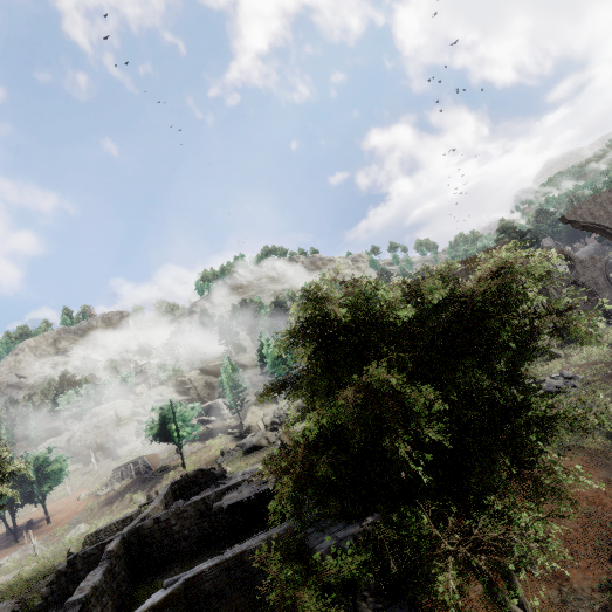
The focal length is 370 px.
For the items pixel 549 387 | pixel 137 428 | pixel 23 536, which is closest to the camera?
pixel 549 387

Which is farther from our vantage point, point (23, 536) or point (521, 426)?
point (23, 536)

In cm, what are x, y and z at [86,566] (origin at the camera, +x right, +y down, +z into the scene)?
(-1134, 1340, 1881)

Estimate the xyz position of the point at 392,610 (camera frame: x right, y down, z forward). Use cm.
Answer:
(131, 473, 596)

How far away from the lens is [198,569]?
11.2 m

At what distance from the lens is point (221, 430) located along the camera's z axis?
60.3 meters

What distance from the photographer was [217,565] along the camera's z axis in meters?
11.0

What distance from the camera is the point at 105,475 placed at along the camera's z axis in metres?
59.5

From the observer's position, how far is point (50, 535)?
4456 centimetres

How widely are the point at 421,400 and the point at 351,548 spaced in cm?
265

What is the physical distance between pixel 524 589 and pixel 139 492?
46066mm

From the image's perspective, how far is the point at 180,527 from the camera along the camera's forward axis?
64.6 feet

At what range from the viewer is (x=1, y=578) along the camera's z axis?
1124 inches

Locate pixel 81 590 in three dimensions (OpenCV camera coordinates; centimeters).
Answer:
(-904, 1139, 1468)

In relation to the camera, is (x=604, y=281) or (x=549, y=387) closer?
(x=549, y=387)

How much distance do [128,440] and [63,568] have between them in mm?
64630

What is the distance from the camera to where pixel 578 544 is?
39.3ft

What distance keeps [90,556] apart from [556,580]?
2045 cm

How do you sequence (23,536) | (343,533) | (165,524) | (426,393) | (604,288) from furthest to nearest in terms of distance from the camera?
(23,536), (604,288), (165,524), (343,533), (426,393)

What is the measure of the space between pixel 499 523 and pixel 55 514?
2545 inches

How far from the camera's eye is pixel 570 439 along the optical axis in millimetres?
17360

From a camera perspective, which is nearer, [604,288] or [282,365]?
[604,288]

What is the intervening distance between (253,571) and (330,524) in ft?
19.1
